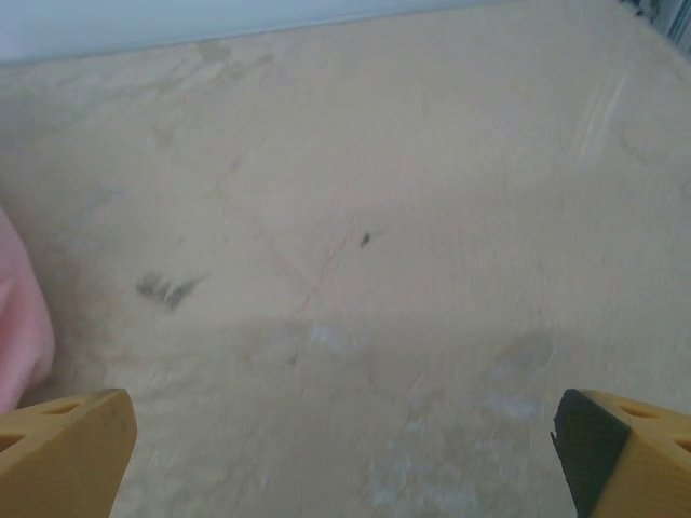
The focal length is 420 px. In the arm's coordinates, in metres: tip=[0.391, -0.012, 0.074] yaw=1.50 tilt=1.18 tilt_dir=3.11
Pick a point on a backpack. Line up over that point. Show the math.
Backpack: at (22, 325)
Spot straight below the gripper: (370, 486)
Gap right in the picture ≈ -0.139 m
Gap up in the picture ≈ 0.057 m
Picture right, in the arm's axes = (cos(yaw), sin(yaw)) = (cos(1.50), sin(1.50)) = (0.071, 0.997)
Picture up, in the arm's axes = (-sin(yaw), cos(yaw)) = (-0.997, 0.071)
Move = gap right × picture right + gap up × picture up = -0.139 × (0.071, 0.997) + 0.057 × (-0.997, 0.071) = (-0.067, -0.135) m
Goal = tip + move = (0.391, -0.012) + (-0.067, -0.135) = (0.324, -0.147) m
Length of the move = √((-0.067)² + (-0.135)²) = 0.151 m
Already lined up (within 0.02 m)? 0.151 ≥ 0.02, so no
